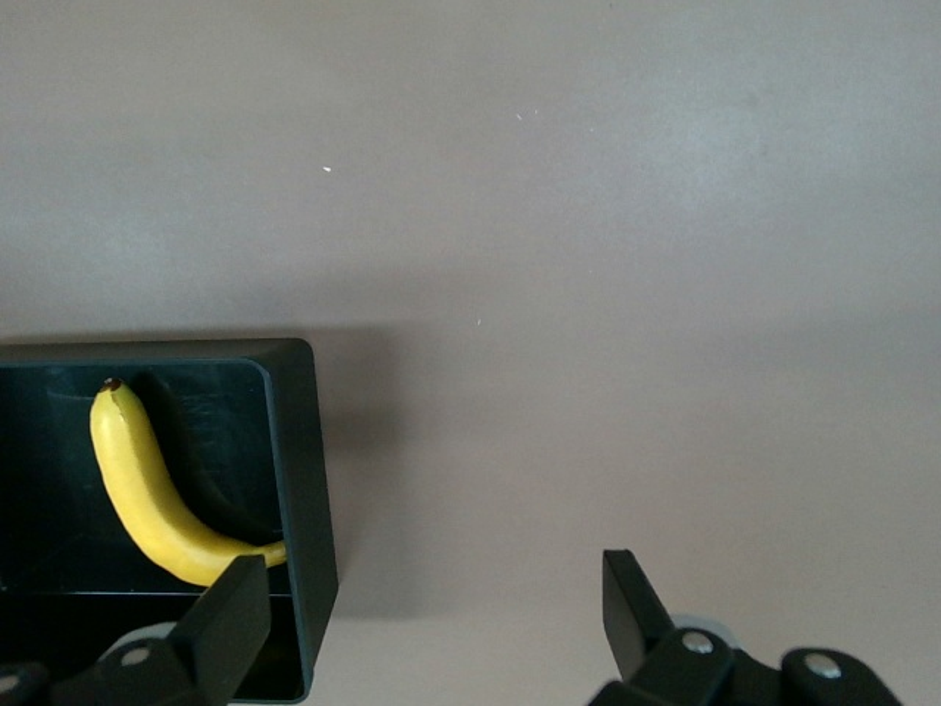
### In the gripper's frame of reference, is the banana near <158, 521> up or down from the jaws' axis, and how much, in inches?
3.7 in down

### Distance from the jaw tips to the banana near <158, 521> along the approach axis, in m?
0.254 m

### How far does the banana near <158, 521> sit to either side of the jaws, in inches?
8.8 in left

